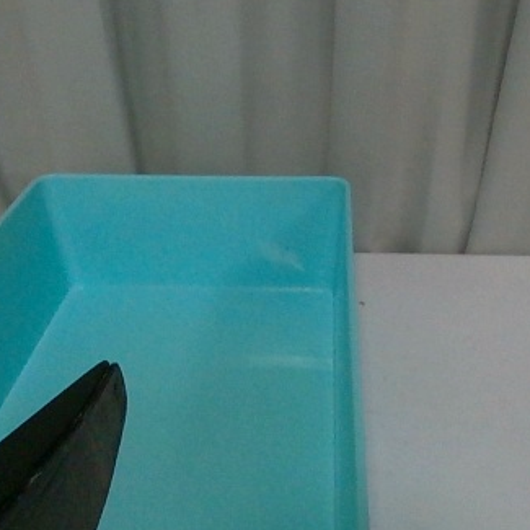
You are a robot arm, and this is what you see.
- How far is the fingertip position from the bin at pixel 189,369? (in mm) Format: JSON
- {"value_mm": 378}
